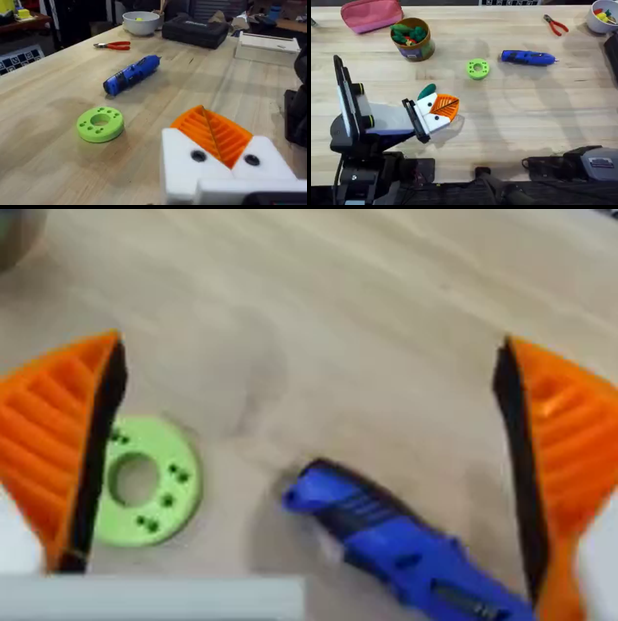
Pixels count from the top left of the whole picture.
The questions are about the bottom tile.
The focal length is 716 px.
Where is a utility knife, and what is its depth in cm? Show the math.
Position in the image: (409, 567)
Edge pixels: (399, 602), (448, 536)
Size in pixels = √((448 - 399)² + (602 - 536)²) = 82 px
Real size ≈ 5.2 cm
Distance = focal length × real size / size in pixels = 716 × 5.2 / 82 = 45.4 cm
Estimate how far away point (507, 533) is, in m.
0.499
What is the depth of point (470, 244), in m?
0.575
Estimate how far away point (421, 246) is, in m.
0.574
